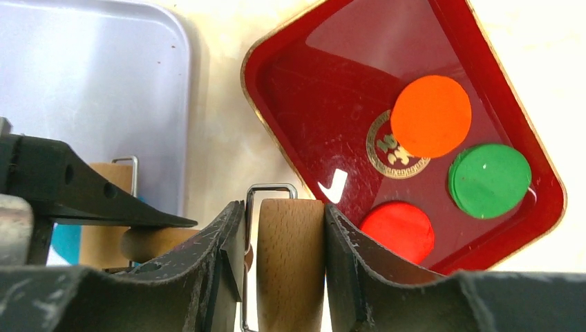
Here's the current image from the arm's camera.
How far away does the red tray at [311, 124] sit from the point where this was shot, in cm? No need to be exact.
23 cm
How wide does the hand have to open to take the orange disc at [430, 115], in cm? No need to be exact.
6 cm
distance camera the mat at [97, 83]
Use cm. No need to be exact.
22 cm
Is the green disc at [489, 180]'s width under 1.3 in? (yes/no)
no
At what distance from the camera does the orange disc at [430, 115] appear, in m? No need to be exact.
0.23 m
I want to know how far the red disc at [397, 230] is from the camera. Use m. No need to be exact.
0.24 m
